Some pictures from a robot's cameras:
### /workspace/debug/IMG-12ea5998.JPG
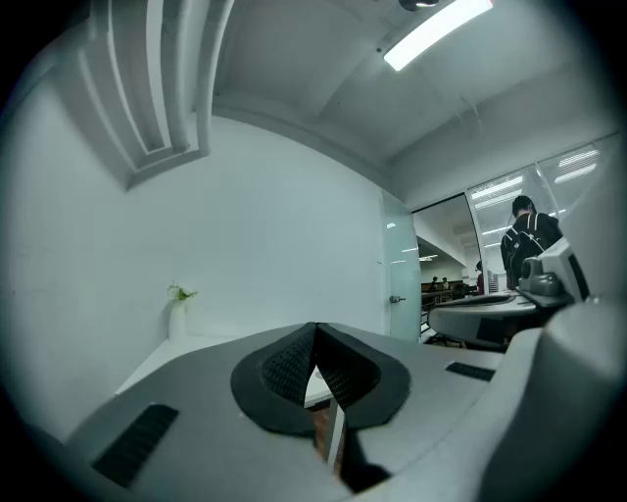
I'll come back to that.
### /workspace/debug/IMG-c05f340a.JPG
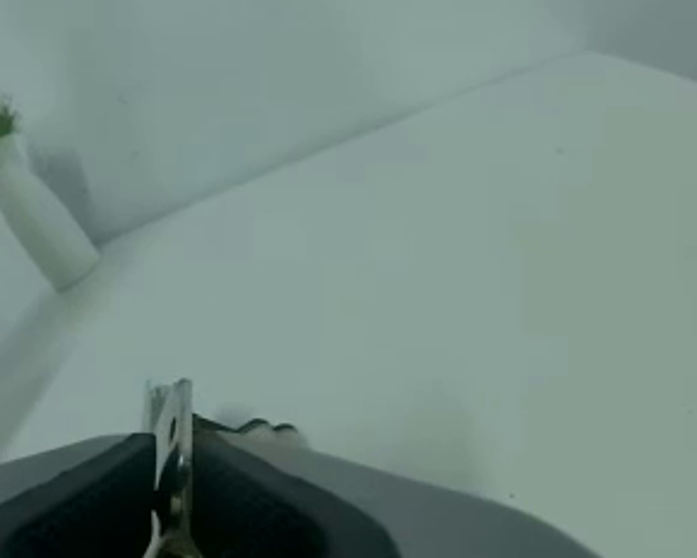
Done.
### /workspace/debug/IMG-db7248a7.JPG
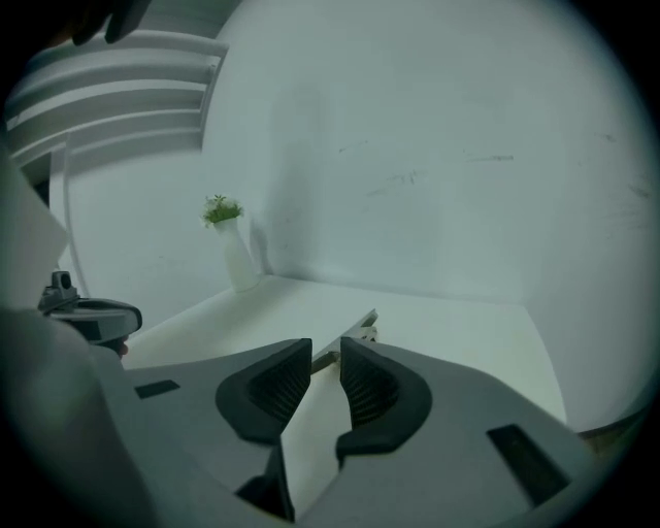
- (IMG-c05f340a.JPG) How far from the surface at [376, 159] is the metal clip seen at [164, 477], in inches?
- Somewhere around 13.3 in.
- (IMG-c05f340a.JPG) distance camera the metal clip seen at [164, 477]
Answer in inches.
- Estimated at 3.5 in.
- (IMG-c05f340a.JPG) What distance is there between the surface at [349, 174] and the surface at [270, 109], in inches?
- Looks like 6.0 in.
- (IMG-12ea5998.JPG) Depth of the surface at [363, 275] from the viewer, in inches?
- It's roughly 53.0 in from the lens.
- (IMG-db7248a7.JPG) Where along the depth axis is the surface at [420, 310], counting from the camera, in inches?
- 9.8 in.
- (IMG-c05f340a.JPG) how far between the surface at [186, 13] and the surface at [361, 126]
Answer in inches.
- I'd say 10.0 in.
